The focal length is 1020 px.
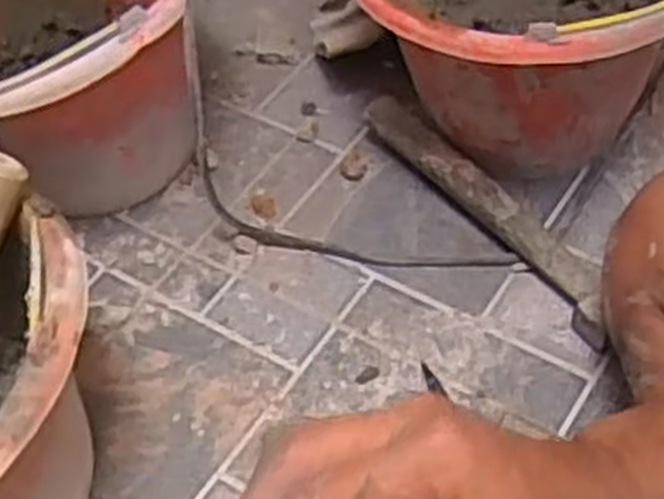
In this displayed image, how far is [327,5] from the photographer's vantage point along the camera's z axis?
1.029m

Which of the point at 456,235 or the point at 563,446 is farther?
the point at 456,235

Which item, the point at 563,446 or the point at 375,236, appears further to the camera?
the point at 375,236

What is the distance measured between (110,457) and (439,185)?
0.342m

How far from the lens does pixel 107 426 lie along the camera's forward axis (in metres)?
0.787

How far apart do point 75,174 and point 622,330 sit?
452 mm

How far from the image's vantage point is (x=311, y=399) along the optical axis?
2.540ft

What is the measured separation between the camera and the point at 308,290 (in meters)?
0.842

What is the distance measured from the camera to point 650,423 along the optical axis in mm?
390

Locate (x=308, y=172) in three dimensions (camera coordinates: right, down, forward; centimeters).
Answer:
(-2.0, -6.8, 92.3)

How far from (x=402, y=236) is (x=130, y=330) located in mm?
232

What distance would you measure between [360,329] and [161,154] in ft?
0.789

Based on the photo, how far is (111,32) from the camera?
2.484 ft

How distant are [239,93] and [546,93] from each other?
330 mm

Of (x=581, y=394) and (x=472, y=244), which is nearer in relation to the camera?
(x=581, y=394)

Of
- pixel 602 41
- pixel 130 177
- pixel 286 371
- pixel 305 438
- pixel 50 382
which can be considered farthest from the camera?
pixel 130 177

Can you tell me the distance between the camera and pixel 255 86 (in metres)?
1.001

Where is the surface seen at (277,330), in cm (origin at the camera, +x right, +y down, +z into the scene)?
(-4.2, 6.4, 81.7)

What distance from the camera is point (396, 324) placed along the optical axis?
811 mm

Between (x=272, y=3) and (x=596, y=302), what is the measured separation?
49.0 centimetres

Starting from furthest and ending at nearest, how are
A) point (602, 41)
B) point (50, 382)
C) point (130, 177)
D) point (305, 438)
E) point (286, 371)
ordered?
point (130, 177), point (286, 371), point (602, 41), point (50, 382), point (305, 438)

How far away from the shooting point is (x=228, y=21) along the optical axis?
1.062m

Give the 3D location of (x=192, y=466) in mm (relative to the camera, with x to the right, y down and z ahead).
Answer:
(-99, 157, 756)
